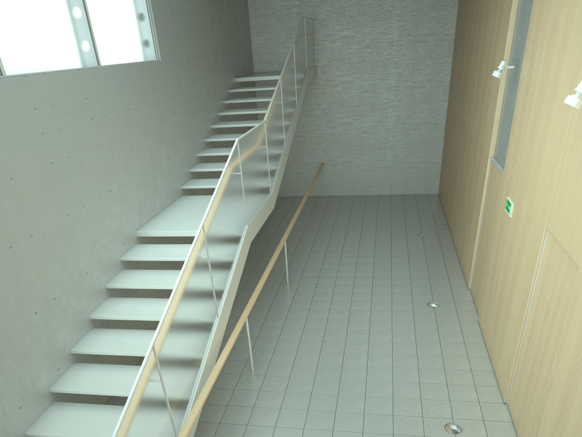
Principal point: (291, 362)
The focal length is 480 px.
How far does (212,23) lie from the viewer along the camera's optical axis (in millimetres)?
8993

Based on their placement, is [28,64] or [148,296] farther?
[148,296]

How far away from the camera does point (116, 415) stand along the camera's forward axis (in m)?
4.70

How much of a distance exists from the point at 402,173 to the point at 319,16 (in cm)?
407

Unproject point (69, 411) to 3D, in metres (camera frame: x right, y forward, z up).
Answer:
(-2.21, 4.81, -0.48)

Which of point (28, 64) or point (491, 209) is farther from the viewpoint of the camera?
point (491, 209)

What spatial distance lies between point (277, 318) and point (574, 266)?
447 cm

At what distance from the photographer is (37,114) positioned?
179 inches

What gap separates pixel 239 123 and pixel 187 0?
2.01 metres

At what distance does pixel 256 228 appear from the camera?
21.7 ft

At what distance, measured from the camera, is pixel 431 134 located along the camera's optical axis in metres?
12.0

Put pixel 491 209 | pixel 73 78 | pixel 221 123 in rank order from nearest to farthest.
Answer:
pixel 73 78 < pixel 491 209 < pixel 221 123

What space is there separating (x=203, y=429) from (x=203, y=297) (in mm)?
1544

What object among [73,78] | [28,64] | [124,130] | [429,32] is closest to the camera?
[28,64]

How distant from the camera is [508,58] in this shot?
617 centimetres

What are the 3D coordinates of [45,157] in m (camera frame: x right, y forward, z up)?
(-2.39, 4.69, 2.00)

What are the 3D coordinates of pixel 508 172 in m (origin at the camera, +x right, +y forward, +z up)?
(2.58, 5.72, 2.26)

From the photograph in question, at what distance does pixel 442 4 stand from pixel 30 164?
10.3m

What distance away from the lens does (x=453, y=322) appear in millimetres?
7090

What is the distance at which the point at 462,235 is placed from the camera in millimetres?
8691

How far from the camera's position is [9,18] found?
13.8ft

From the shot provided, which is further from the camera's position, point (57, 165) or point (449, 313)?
point (449, 313)

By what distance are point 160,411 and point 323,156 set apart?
10739 mm
